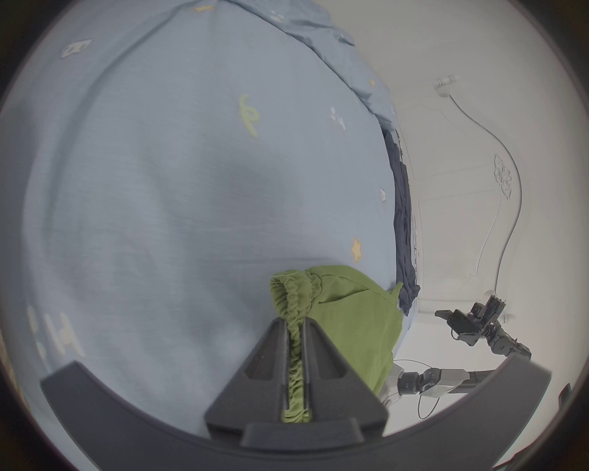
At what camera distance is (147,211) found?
74 mm

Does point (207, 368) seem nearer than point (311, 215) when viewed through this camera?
Yes

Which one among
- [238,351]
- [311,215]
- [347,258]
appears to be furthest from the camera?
[347,258]

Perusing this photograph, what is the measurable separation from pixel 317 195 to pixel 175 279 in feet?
0.52

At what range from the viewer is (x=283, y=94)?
0.16m

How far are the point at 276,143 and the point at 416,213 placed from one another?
35.97 inches

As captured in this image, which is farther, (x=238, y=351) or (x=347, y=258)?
(x=347, y=258)

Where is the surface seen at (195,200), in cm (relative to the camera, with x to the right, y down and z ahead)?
(-6.6, -2.4, 9.5)

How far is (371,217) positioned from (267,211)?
24.1cm

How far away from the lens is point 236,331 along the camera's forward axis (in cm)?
10.6

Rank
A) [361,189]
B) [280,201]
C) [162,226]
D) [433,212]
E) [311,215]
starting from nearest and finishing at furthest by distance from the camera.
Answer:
[162,226] → [280,201] → [311,215] → [361,189] → [433,212]

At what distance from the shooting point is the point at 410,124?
722 millimetres

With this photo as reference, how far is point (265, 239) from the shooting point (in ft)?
0.43

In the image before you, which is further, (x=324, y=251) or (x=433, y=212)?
(x=433, y=212)

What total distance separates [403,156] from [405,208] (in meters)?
0.51

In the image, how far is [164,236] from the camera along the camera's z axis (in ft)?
0.27

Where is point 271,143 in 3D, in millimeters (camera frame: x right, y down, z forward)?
(-22, -90, 142)

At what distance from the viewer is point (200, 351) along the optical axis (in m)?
0.09

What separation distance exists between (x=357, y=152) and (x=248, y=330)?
341 millimetres

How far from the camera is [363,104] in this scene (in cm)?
41.4

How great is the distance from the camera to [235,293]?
0.360 feet

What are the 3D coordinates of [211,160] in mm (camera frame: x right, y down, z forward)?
(-61, -56, 103)

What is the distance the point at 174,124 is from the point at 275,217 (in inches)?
4.34
